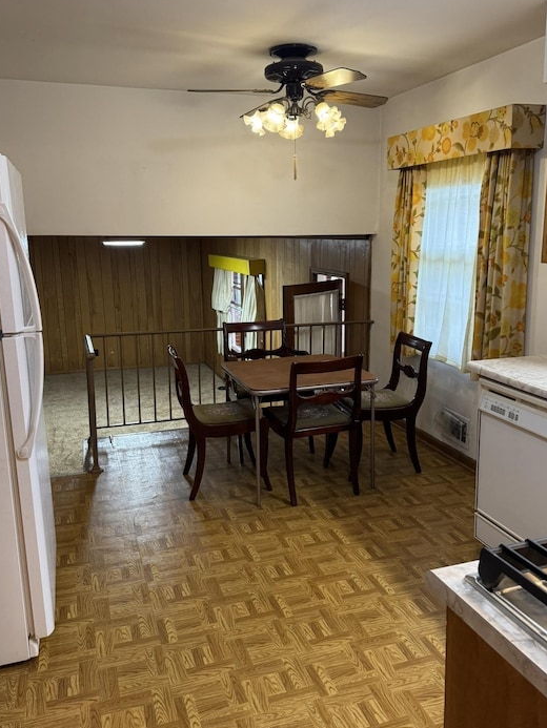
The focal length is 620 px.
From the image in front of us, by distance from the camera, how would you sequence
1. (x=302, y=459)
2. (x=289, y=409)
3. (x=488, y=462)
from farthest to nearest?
(x=302, y=459)
(x=289, y=409)
(x=488, y=462)

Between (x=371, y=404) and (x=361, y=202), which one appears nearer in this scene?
(x=371, y=404)

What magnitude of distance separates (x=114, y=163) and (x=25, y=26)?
4.36 ft

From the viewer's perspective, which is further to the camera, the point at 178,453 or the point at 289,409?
the point at 178,453

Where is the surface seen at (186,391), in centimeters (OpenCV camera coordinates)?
(-51, 16, 363)

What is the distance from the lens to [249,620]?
2.59 m

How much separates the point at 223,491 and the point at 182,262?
672 centimetres

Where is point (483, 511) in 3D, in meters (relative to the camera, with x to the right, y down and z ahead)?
(1.01, 0.71, 2.93)

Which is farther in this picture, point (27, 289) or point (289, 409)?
point (289, 409)

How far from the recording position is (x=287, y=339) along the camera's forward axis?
17.6 feet

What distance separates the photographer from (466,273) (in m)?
3.96

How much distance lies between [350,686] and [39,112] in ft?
12.9

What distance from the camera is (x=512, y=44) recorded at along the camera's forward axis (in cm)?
336

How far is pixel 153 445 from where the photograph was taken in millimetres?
4797

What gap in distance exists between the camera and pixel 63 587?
9.44ft

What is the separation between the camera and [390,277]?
4.94 meters

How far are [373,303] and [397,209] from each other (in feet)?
2.93

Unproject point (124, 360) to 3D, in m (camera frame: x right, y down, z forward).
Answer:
(-2.40, -0.05, 10.05)

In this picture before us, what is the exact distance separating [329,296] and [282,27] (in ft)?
9.46

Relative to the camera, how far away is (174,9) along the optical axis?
283 centimetres

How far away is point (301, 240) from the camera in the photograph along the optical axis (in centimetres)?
632

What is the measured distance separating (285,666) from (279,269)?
17.1 ft

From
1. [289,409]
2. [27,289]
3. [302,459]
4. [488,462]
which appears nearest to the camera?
[27,289]
